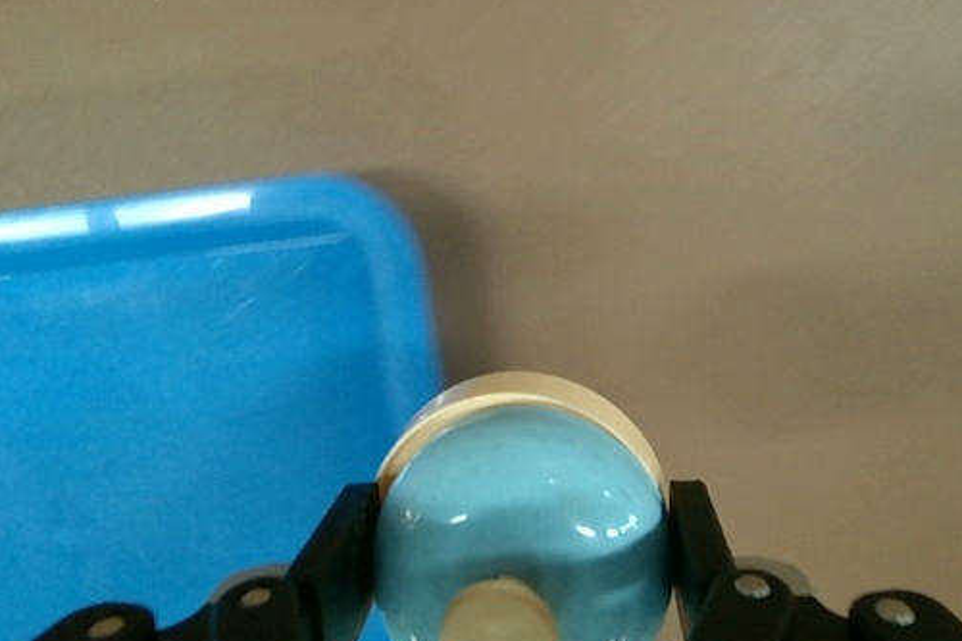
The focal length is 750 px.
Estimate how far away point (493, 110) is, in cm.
27.4
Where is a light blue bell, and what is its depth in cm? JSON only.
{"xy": [522, 545], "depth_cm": 12.9}
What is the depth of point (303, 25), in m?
0.271
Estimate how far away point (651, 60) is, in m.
0.271
